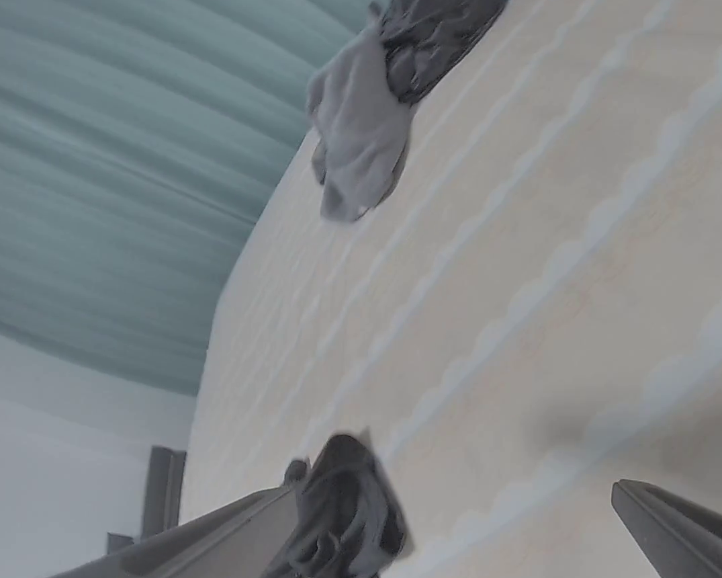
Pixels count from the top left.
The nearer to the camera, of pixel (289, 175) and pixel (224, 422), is pixel (224, 422).
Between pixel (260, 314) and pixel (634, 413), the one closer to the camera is pixel (634, 413).
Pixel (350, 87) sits 0.359 m from the camera.
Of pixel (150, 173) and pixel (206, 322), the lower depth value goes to pixel (150, 173).
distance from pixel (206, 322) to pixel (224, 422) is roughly 1.654 m
